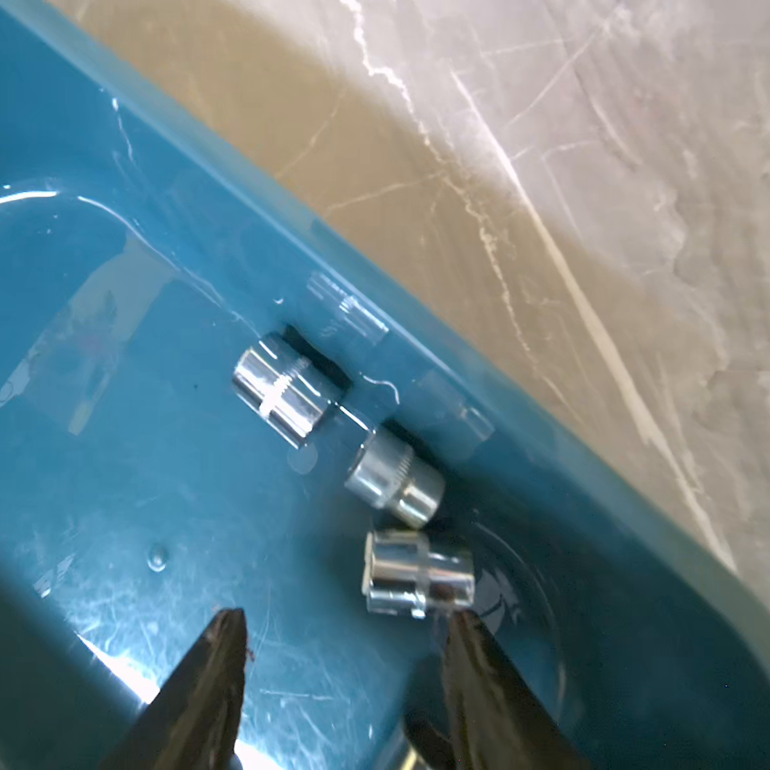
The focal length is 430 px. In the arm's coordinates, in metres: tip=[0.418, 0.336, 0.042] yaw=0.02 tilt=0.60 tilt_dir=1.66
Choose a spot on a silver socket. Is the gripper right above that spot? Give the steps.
Silver socket: pixel (398, 485)
Spot straight below the gripper: (339, 590)
Offset right in the picture ≈ 0.016 m
Offset up in the picture ≈ 0.029 m
Picture right, in the arm's axes = (cos(yaw), sin(yaw)) = (cos(0.02), sin(0.02)) = (1.000, 0.020)
Picture up, in the arm's axes = (-sin(yaw), cos(yaw)) = (-0.020, 1.000)
Move = offset right · picture right + offset up · picture up = 0.016 · (1.000, 0.020) + 0.029 · (-0.020, 1.000) = (0.015, 0.029) m
Goal = tip + move = (0.418, 0.336) + (0.015, 0.029) = (0.433, 0.365) m
Distance to move = √(0.015² + 0.029²) = 0.033 m
Lined up (within 0.02 m)? 0.033 ≥ 0.02, so no
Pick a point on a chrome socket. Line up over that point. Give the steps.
Chrome socket: pixel (283, 386)
Spot straight below the gripper: (339, 590)
Offset right in the picture ≈ -0.014 m
Offset up in the picture ≈ 0.052 m
Picture right, in the arm's axes = (cos(yaw), sin(yaw)) = (cos(0.02), sin(0.02)) = (1.000, 0.020)
Picture up, in the arm's axes = (-sin(yaw), cos(yaw)) = (-0.020, 1.000)
Move = offset right · picture right + offset up · picture up = -0.014 · (1.000, 0.020) + 0.052 · (-0.020, 1.000) = (-0.015, 0.052) m
Goal = tip + move = (0.418, 0.336) + (-0.015, 0.052) = (0.403, 0.388) m
Distance to move = √((-0.015)² + 0.052²) = 0.054 m
Lined up already (within 0.02 m)? 0.054 ≥ 0.02, so no
